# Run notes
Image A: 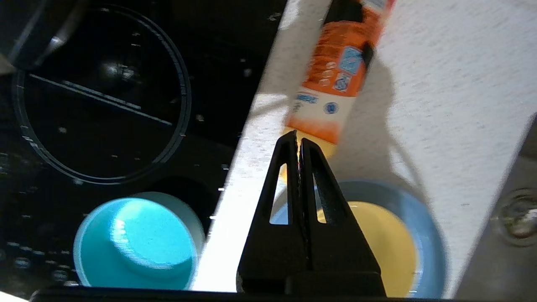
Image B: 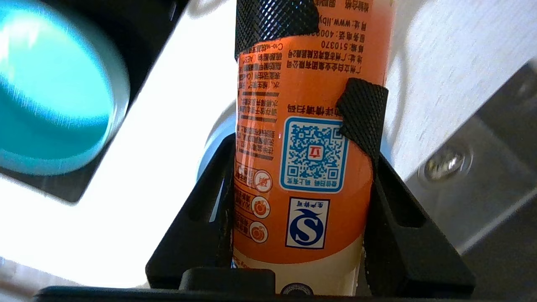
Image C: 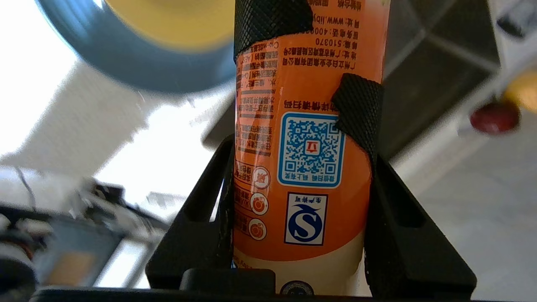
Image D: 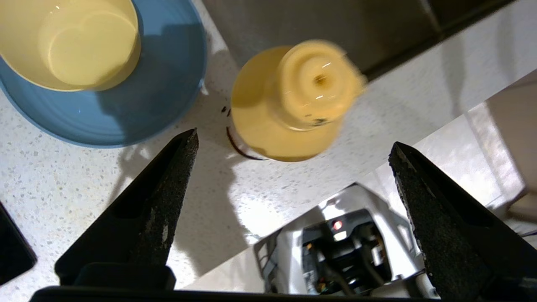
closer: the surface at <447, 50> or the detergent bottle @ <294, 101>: the detergent bottle @ <294, 101>
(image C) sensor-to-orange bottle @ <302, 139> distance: 0.084 meters
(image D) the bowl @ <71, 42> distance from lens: 0.274 meters
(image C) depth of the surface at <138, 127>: 0.306 meters
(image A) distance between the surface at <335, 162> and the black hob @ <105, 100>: 0.253 meters
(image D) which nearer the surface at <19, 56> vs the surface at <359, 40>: the surface at <19, 56>
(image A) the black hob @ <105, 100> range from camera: 0.289 meters
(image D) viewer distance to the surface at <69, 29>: 0.274 meters
